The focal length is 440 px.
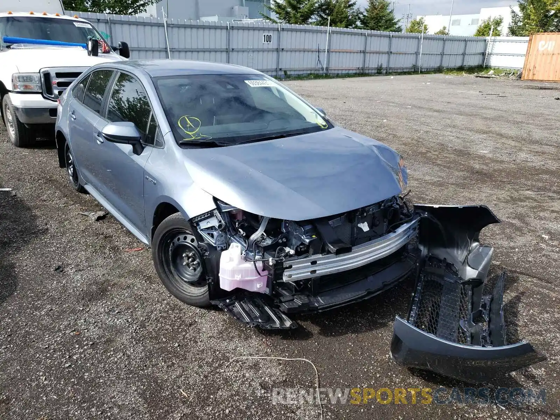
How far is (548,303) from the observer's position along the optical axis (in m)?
3.53

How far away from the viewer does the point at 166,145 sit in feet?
11.4

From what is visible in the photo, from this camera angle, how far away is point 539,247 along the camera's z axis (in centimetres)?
447

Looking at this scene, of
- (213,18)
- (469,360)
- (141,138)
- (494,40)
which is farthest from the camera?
(213,18)

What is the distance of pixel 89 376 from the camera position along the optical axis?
273 cm

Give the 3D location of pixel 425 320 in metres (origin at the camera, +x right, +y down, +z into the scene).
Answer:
(0.97, 0.74, 2.95)

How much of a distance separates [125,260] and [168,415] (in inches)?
79.4

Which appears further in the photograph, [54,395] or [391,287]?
[391,287]

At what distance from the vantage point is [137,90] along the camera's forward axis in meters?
4.02

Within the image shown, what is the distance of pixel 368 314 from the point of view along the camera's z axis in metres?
3.39

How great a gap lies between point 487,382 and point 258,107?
288 centimetres

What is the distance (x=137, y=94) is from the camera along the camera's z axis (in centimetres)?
401

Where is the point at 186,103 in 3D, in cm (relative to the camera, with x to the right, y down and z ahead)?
(-81, -92, 381)

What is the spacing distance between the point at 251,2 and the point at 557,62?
30.2 metres

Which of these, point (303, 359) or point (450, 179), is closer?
point (303, 359)

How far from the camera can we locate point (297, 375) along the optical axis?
109 inches

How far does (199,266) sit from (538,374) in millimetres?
2377

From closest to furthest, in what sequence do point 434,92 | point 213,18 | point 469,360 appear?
point 469,360 < point 434,92 < point 213,18

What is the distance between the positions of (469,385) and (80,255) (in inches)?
137

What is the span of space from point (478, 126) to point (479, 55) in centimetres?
2629

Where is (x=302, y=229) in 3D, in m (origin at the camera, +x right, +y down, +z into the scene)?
(0.15, 0.13, 2.91)

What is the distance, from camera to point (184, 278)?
3.44 meters
